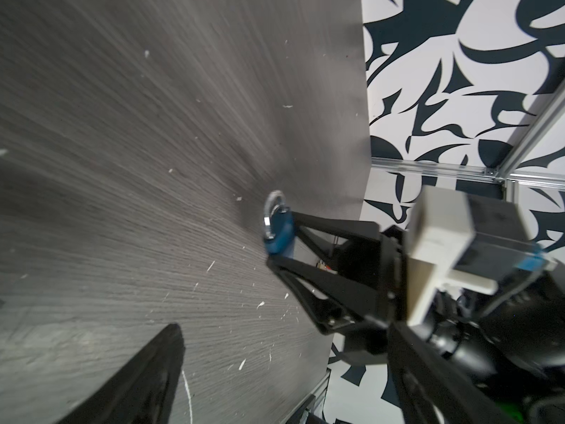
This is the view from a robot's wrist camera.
the surface at (130,201) range from camera: 0.126 m
real distance the surface at (498,115) to the surface at (503,227): 0.738 m
the surface at (212,230) z-depth: 0.185 m
range to the surface at (434,333): 0.182 m
less depth (the surface at (503,227) vs the surface at (187,298)): the surface at (503,227)
